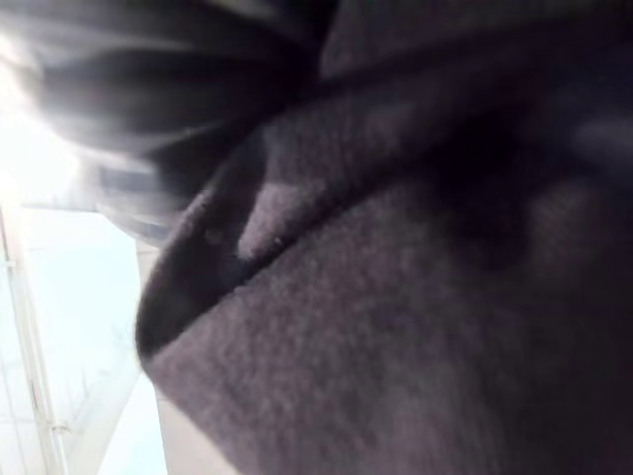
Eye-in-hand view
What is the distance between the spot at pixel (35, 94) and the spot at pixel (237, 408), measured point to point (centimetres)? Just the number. 7.9
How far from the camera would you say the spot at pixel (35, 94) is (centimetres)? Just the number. 6.2
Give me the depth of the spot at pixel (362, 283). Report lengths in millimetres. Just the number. 61
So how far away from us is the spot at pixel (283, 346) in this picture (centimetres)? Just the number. 6.3
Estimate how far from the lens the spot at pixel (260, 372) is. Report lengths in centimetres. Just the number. 6.3
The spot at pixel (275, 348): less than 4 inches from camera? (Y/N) Y
